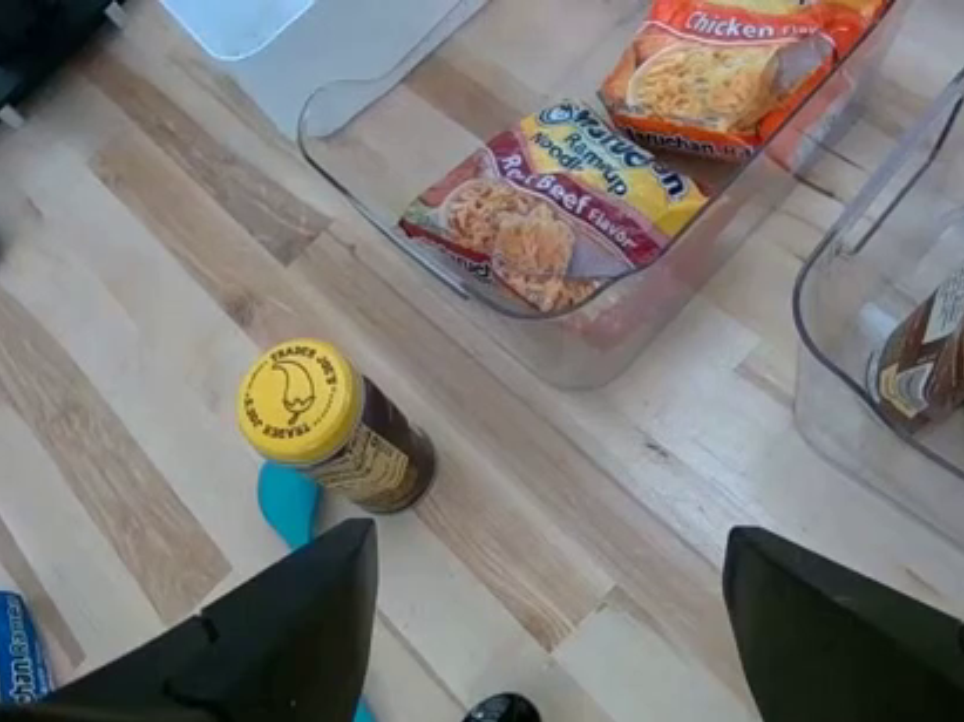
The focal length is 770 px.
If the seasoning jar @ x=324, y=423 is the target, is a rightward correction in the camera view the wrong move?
yes
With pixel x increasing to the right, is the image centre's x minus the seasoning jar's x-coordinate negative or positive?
positive
